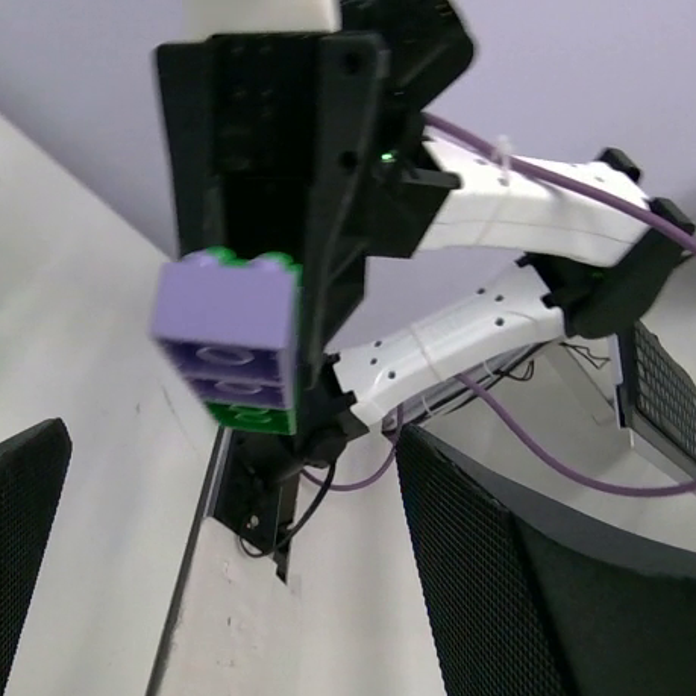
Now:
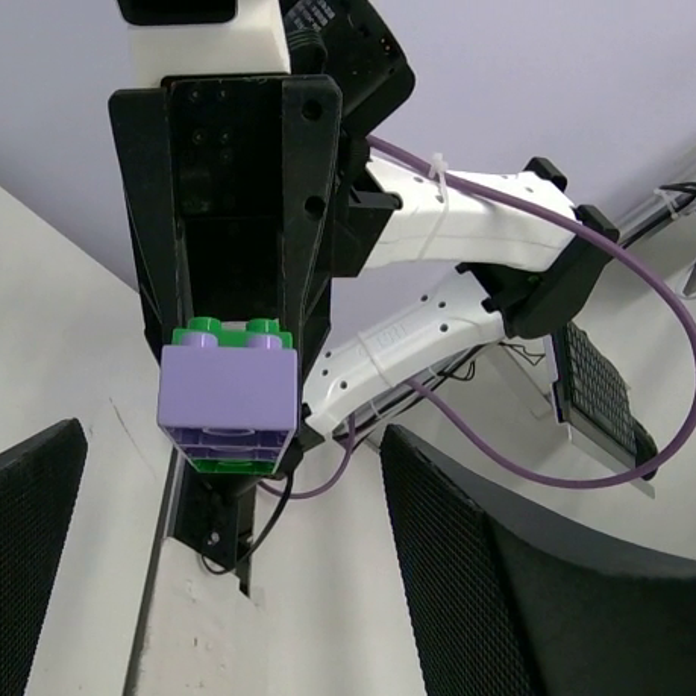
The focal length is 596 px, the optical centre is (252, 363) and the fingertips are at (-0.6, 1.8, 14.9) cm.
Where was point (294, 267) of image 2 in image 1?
[322, 220]
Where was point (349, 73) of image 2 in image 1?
[405, 42]
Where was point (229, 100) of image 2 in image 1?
[271, 55]
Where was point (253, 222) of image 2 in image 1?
[291, 182]
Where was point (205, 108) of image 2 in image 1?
[247, 62]
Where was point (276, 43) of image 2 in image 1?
[323, 1]
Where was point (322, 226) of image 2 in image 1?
[355, 182]
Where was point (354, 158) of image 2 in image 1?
[408, 130]
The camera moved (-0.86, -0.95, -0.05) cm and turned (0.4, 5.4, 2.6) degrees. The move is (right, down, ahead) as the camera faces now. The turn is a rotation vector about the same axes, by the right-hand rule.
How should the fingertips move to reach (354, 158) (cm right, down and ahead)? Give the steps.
In image 1: (408, 130)
Lens distortion: too large to triangulate
Depth ≈ 32.9 cm
Right of the camera = (x - centre x) * depth / focal length = (354 - 252) * 32.9 / 596 = 5.6 cm
Down from the camera = (y - centre y) * depth / focal length = (158 - 363) * 32.9 / 596 = -11.3 cm
From the fingertips = (right, down, depth) - fingertips = (5.6, -11.3, 32.9) - (-0.6, 1.8, 14.9) = (6.2, -13.1, 18.0) cm
Is that point where the fingertips would close? no
